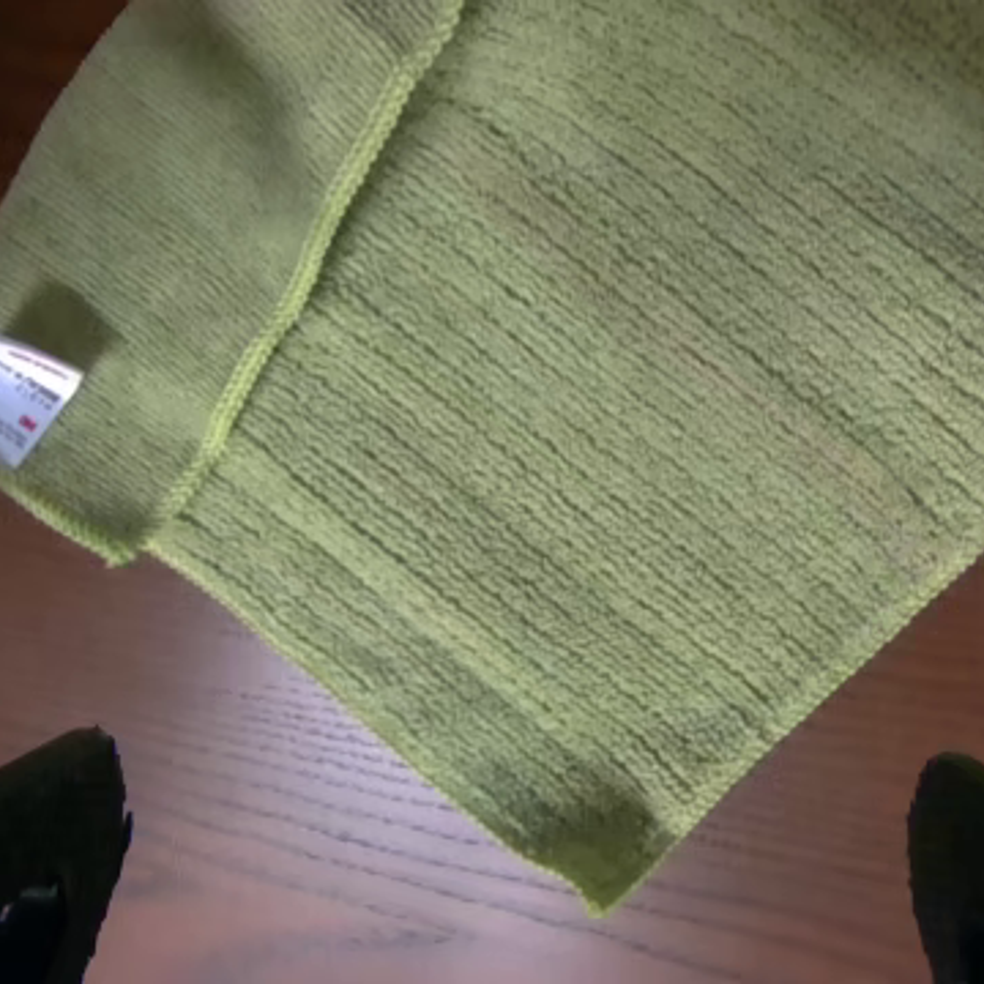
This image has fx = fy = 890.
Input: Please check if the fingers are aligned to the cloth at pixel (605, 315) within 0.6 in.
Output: Nope.
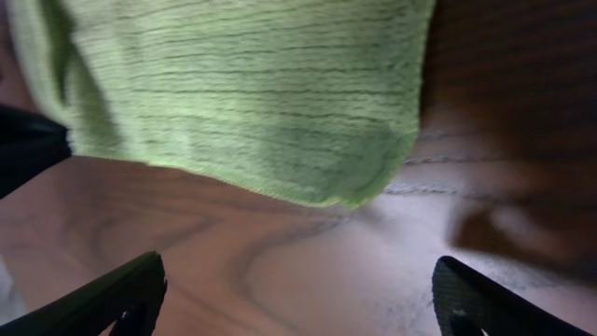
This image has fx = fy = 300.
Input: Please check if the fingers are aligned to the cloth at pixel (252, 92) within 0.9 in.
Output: Nope.
